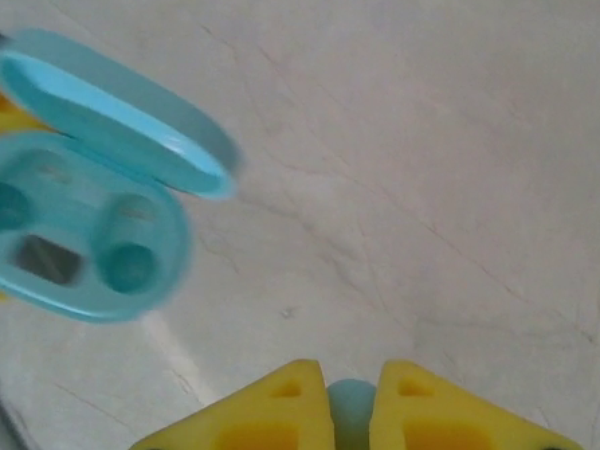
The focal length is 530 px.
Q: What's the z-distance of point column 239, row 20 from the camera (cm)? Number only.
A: 32.8
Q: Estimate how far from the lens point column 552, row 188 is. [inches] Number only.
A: 10.9
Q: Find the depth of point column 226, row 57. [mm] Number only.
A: 326
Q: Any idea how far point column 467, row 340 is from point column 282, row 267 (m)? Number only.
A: 0.108
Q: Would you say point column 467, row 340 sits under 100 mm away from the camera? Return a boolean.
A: False
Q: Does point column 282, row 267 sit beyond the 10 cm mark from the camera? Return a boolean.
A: True
